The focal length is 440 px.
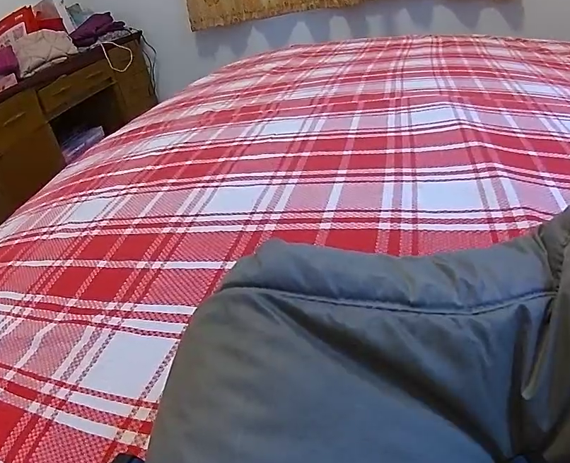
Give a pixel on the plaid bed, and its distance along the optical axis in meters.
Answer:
(322,162), 0.363 meters

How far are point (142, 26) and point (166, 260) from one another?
231.1 cm

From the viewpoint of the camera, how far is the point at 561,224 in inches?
3.65

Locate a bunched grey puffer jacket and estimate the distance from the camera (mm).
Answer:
[392, 409], 81 mm

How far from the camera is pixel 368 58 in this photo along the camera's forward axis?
80.7 centimetres

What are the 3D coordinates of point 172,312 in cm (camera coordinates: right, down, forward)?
(-6.3, 4.3, 23.4)

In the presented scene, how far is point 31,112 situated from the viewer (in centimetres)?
148.0

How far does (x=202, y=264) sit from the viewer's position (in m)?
0.267

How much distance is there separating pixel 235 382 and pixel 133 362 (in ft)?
0.483

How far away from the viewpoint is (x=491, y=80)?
547 millimetres

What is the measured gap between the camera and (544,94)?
47.6 centimetres

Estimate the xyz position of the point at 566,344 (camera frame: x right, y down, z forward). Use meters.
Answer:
(0.061, 0.022, 0.078)

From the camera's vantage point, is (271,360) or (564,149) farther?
(564,149)

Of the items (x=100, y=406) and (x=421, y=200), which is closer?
(x=100, y=406)

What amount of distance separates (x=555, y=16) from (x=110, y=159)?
2.008 m

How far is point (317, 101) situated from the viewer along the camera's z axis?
1.799 ft

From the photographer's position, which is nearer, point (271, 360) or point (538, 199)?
point (271, 360)

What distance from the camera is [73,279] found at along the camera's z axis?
0.981 ft

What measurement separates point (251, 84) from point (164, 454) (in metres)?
0.760
